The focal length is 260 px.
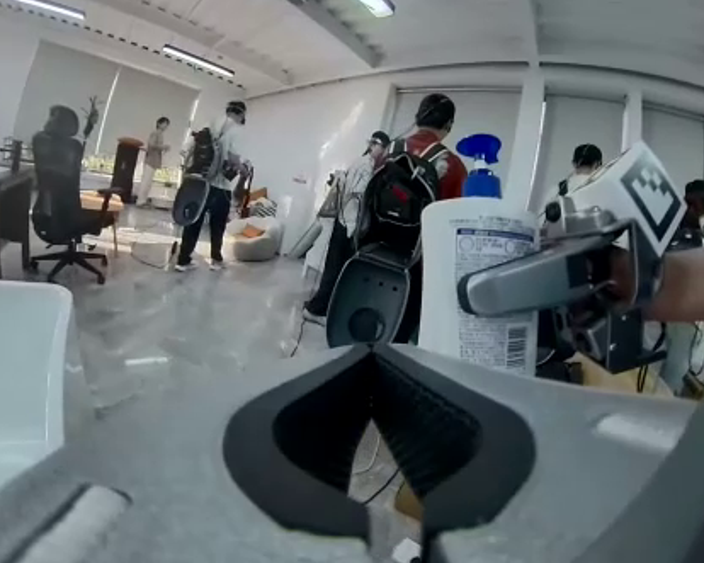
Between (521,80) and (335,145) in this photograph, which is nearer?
(521,80)

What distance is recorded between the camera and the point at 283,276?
288.1 cm

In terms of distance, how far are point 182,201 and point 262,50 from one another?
9.162 ft

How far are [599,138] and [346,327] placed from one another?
272.2 centimetres

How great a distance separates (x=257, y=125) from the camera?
4325 mm

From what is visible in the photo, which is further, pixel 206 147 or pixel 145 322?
pixel 206 147

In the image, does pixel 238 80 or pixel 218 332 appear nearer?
pixel 218 332

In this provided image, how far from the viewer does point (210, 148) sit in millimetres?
1859

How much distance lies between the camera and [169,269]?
7.320 feet

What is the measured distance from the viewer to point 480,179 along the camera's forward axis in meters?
0.175

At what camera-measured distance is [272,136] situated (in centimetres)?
404.3

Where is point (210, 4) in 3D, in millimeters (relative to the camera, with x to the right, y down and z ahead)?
(-1804, -3068, 1704)

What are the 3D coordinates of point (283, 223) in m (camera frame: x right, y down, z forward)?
(-0.956, -0.769, 3.425)

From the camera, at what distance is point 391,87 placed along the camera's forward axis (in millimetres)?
2570

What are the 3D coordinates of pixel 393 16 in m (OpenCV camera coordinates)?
(0.358, -2.494, 1.602)

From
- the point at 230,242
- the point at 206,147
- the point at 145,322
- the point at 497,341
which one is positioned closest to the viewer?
the point at 497,341

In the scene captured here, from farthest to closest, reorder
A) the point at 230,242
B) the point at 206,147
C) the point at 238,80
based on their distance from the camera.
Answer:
the point at 238,80, the point at 230,242, the point at 206,147

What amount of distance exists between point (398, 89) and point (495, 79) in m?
1.255

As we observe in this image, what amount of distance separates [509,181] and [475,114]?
0.859 m

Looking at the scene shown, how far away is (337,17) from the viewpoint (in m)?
1.795

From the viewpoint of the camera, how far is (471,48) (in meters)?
1.750

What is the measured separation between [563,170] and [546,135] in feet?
1.298

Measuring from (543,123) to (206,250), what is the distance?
4015 mm
